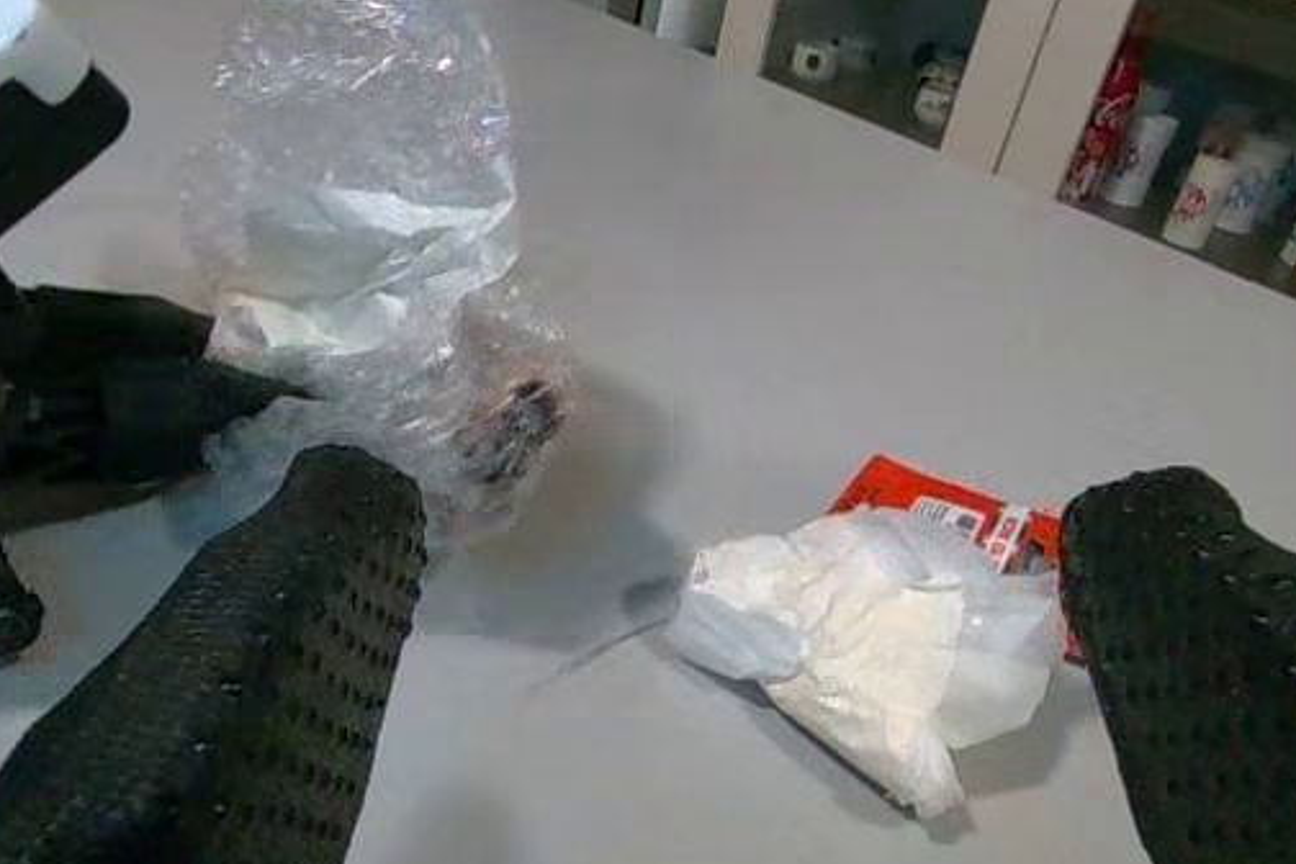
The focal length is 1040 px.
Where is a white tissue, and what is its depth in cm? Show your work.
Location: (870, 621)
Endpoints: (751, 538), (1020, 724)
Span in pixels = √((1020 − 751)² + (724 − 538)²) = 327 px
Real span ≈ 6.3 cm
Depth = focal length × real span / span in pixels = 1040 × 6.3 / 327 = 20.0 cm
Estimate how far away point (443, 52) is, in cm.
20.8
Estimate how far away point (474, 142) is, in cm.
20.9
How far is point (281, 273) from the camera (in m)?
0.211
